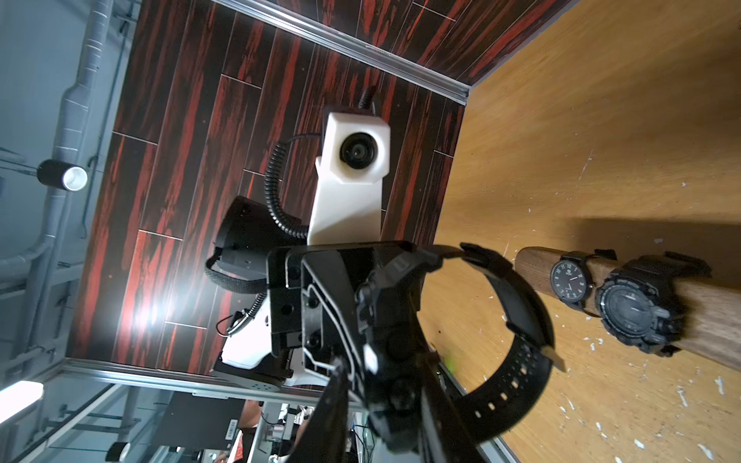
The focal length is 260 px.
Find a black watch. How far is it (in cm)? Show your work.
Position in the image: (636, 301)
Opposite edges: (627, 345), (666, 252)
Apparent size = √((666 - 627)² + (345 - 252)²) = 101 px
Actual size ≈ 7.8 cm
Distance from the camera = focal length × actual size / apparent size = 260 × 7.8 / 101 = 20.1 cm
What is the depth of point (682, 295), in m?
0.185
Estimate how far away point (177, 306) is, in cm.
75.6
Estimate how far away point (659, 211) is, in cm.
27.7
